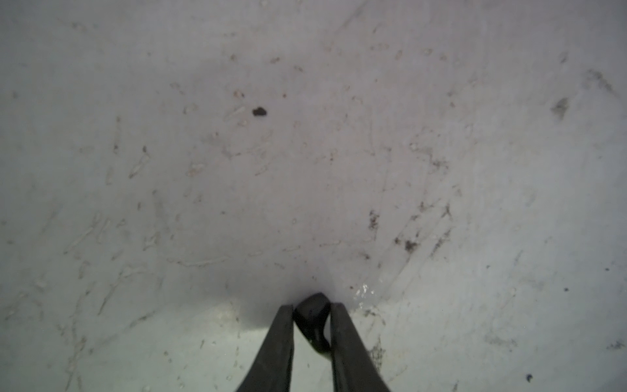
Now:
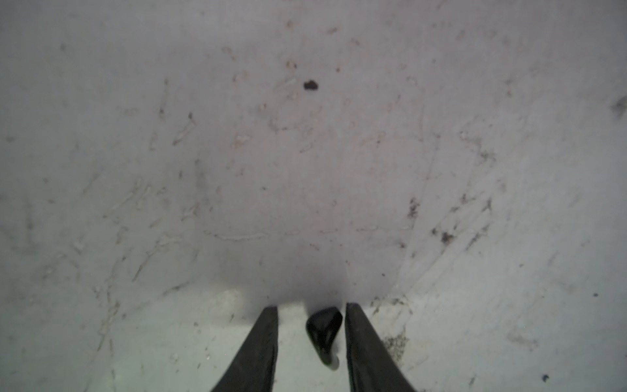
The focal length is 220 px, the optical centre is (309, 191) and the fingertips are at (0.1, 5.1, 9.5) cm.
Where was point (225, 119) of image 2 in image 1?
[179, 149]
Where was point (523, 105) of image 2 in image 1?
[467, 114]
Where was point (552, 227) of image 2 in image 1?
[513, 227]
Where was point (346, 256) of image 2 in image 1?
[312, 272]
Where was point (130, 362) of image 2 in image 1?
out of view
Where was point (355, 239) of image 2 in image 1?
[319, 254]
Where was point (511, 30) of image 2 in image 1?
[446, 47]
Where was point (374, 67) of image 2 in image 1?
[319, 90]
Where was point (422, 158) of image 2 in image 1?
[376, 172]
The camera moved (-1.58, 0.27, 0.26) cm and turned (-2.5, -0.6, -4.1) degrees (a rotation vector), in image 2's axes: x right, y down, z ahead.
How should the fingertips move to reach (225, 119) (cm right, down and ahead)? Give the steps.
Same point in image 1: (179, 149)
Lens distortion: small
Without the rotation = (179, 149) rotated by (2.5, 0.6, 4.1) degrees = (184, 130)
Shift in x = 184 - 225 = -41 px
Pixels from centre = 184 - 309 = -125 px
Depth = (focal length · move right - pixels from centre · move ahead) / shift = (220 · (-1.58) - (-125) · 0.26) / (-41) = (-347.6 - (-32.5)) / (-41) = -315.1 / (-41) = 7.7 cm
Right of the camera = (x - centre x) · depth / focal length = (225 - 309) · 7.7 / 220 = -2.9 cm
Down from the camera = (y - centre y) · depth / focal length = (119 - 191) · 7.7 / 220 = -2.5 cm
Offset = (right, down, depth) - fingertips = (-2.9, -2.5, 7.7) - (0.1, 5.1, 9.5) = (-3.0, -7.6, -1.8) cm
If I closed now, would that point be between the fingertips? no
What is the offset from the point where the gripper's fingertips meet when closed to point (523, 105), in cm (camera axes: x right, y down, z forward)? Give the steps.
Same point in image 1: (467, 114)
Lens distortion: small
Without the rotation = (467, 114) rotated by (2.5, 0.6, 4.1) degrees = (479, 114)
Shift in x = 479 - 523 = -44 px
Pixels from centre = 479 - 309 = 170 px
Depth = (focal length · move right - pixels from centre · move ahead) / shift = (220 · (-1.58) - 170 · 0.26) / (-44) = (-347.6 - 44.2) / (-44) = -391.8 / (-44) = 8.9 cm
Right of the camera ≈ 8.7 cm
Down from the camera ≈ -3.3 cm
Offset = (right, down, depth) - fingertips = (8.7, -3.3, 8.9) - (0.1, 5.1, 9.5) = (8.6, -8.4, -0.6) cm
If I closed now, would that point be between the fingertips? no
